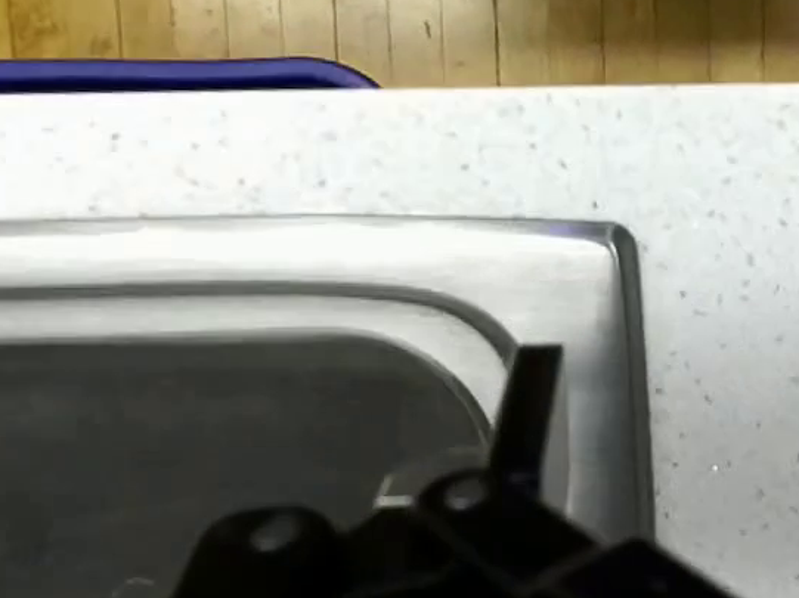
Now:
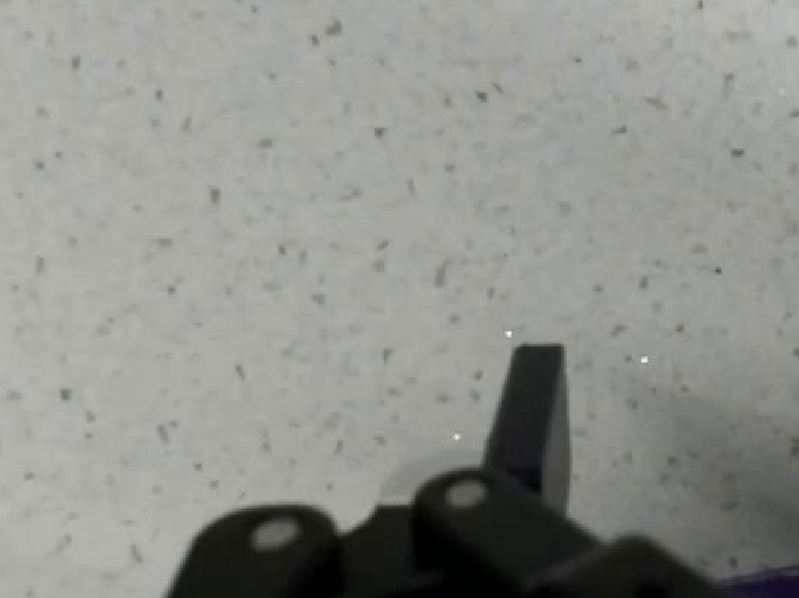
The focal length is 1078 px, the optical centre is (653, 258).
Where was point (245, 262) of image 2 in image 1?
out of view
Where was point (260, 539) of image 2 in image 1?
on the gripper
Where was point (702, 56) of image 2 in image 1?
out of view
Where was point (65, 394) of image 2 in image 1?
out of view
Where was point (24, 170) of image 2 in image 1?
out of view
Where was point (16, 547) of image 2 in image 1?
out of view
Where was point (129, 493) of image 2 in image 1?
out of view
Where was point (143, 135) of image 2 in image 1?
out of view
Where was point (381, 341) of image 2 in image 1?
out of view
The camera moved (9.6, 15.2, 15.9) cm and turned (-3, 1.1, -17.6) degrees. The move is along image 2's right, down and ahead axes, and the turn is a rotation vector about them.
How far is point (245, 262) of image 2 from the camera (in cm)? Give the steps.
Same point in image 1: out of view, so can't triangulate
Depth ≈ 21.9 cm
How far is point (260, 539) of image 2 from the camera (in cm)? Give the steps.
Same point in image 1: it moves with the camera, so can't triangulate
Depth ≈ 10.6 cm
